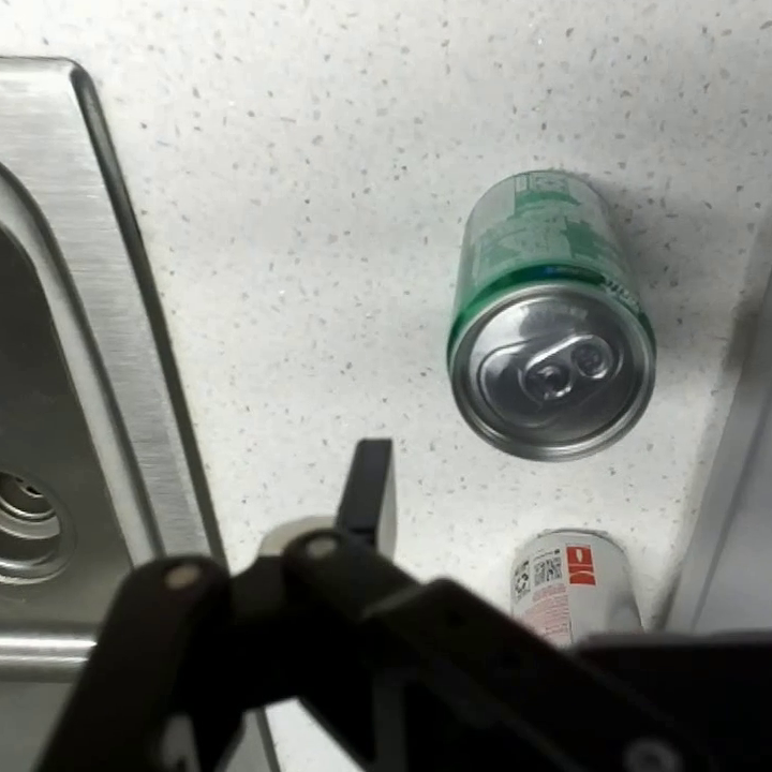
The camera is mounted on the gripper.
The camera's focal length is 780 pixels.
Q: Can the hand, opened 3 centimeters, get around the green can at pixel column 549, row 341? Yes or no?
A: no
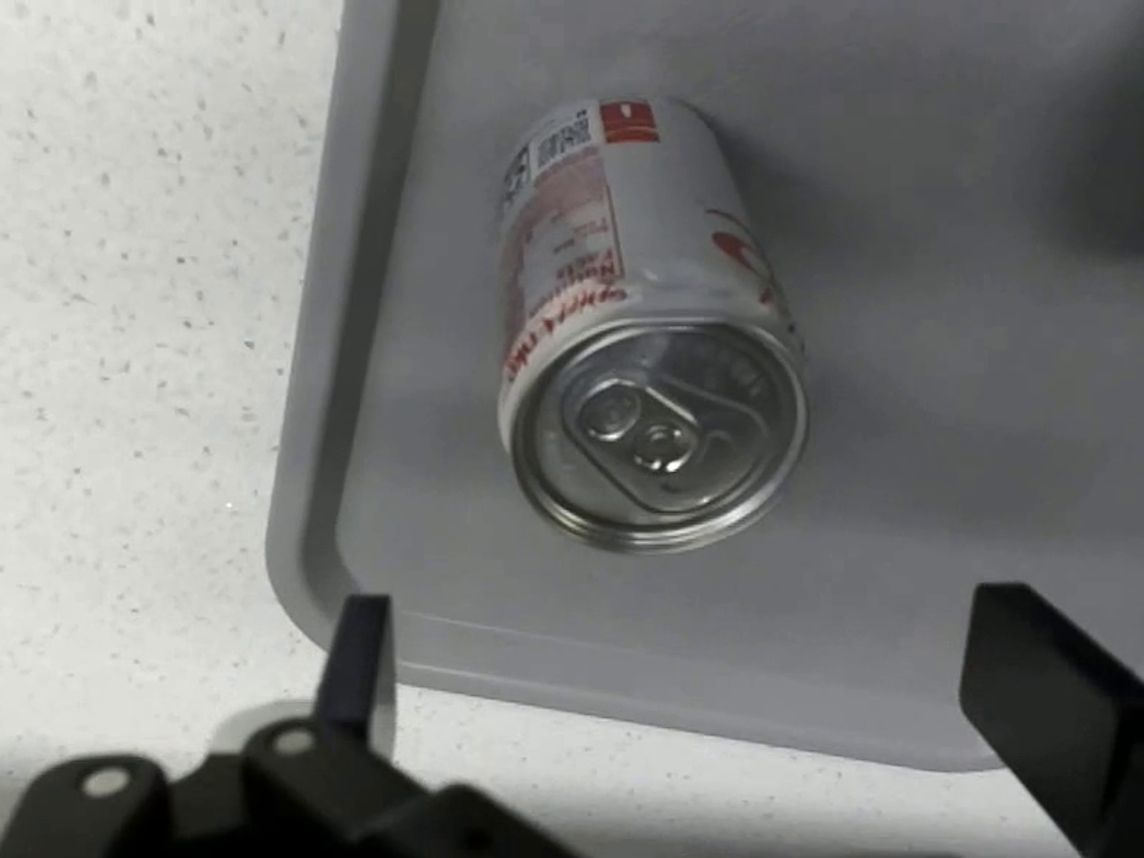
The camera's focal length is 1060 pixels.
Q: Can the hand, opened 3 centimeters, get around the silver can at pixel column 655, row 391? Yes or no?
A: no
